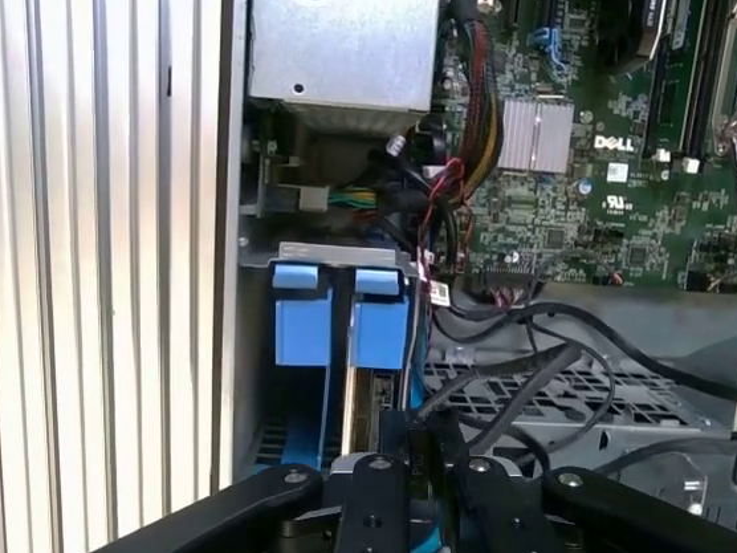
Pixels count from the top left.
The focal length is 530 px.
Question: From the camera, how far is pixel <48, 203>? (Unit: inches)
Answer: 13.0

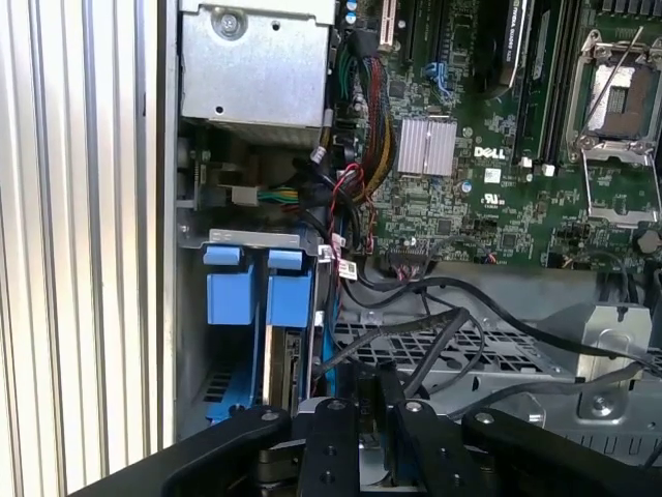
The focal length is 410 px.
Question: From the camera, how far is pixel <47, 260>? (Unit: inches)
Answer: 13.3

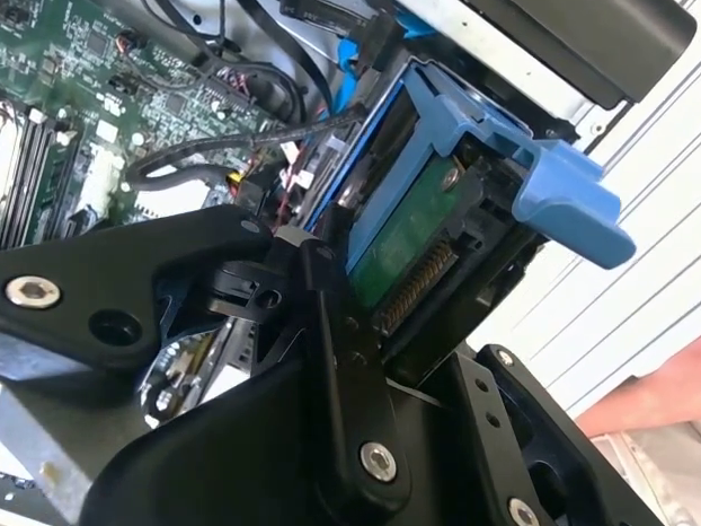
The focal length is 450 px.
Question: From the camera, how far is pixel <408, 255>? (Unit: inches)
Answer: 4.1

